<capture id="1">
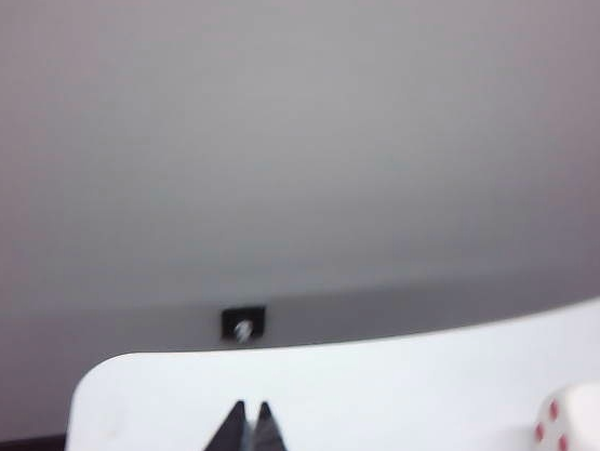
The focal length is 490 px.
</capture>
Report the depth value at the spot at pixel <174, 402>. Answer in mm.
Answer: 471 mm
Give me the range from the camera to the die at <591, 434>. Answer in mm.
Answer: 371 mm
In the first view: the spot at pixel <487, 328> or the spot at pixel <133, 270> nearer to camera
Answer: The spot at pixel <487, 328>
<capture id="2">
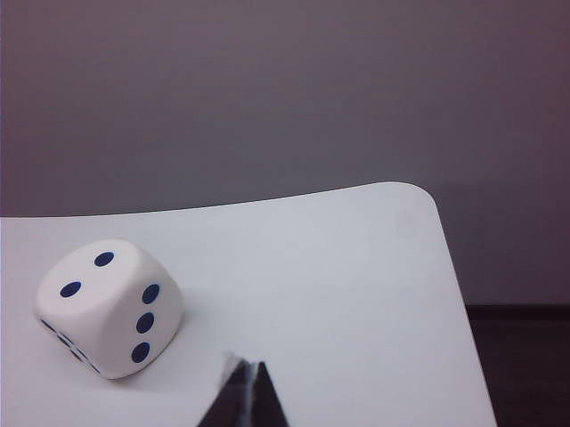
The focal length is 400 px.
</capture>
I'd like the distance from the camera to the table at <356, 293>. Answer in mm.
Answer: 359 mm
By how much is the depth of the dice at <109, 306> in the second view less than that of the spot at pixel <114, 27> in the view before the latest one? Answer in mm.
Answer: 349 mm
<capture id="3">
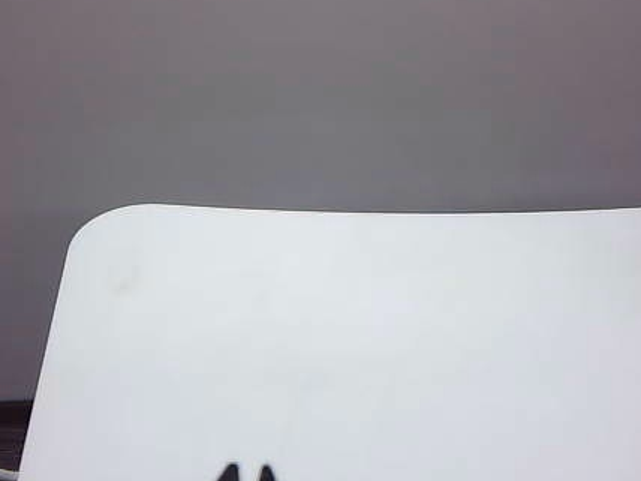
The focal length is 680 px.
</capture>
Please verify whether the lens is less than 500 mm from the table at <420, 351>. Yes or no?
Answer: Yes
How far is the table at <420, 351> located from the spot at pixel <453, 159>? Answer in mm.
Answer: 549 mm
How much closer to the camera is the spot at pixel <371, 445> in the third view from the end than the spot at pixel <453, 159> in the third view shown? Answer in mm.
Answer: 455 mm
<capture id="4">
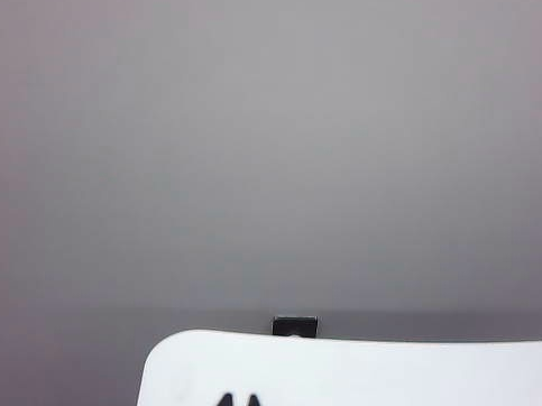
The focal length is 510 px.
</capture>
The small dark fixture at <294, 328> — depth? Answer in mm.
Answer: 985 mm
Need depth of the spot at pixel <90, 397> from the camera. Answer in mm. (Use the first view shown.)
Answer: 467 mm
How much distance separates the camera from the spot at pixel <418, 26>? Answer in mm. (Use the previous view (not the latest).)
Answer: 783 mm
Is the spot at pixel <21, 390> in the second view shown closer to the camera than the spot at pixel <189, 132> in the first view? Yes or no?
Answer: Yes
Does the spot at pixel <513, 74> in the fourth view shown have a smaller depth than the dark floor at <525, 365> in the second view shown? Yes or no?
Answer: Yes
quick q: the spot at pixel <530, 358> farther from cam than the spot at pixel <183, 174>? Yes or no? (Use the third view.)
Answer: No
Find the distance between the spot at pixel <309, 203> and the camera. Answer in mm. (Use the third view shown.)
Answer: 919 mm
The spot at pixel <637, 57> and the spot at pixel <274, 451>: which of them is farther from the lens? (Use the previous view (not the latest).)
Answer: The spot at pixel <637, 57>
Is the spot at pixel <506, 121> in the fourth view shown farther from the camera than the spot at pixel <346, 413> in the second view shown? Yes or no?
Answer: Yes
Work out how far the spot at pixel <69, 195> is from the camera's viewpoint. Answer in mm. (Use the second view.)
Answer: 1007 mm
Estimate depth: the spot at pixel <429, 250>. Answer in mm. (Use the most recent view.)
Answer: 923 mm
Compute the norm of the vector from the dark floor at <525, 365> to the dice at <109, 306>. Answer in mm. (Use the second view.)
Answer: 1086 mm
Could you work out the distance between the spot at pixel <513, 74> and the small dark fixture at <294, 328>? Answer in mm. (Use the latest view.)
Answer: 586 mm
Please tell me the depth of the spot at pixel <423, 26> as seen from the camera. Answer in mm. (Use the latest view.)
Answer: 732 mm
